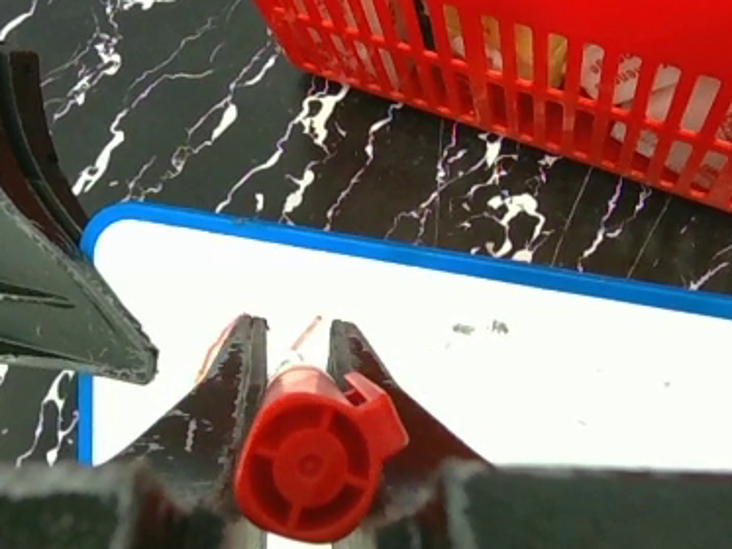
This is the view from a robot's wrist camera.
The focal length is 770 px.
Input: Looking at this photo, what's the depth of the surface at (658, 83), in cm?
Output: 31.5
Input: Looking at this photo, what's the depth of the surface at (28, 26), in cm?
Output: 52.1
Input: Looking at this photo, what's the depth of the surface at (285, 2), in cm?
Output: 38.6
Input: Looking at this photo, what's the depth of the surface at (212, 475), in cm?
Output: 7.7
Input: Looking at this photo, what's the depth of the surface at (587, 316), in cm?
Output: 22.4
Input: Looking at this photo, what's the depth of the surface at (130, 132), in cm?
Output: 46.6
